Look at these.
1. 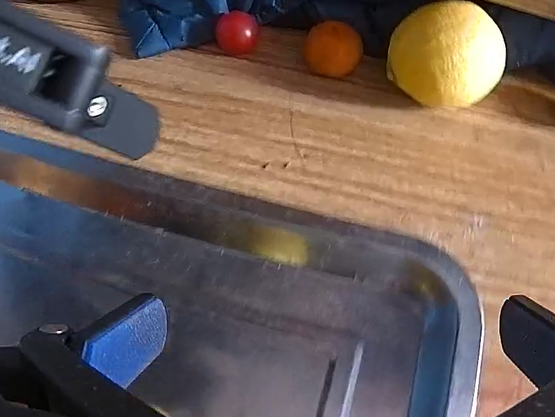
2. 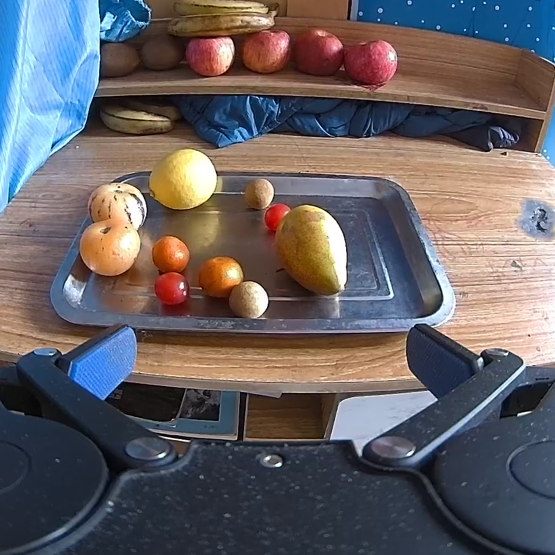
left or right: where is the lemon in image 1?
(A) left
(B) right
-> (B)
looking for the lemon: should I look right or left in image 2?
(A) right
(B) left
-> (B)
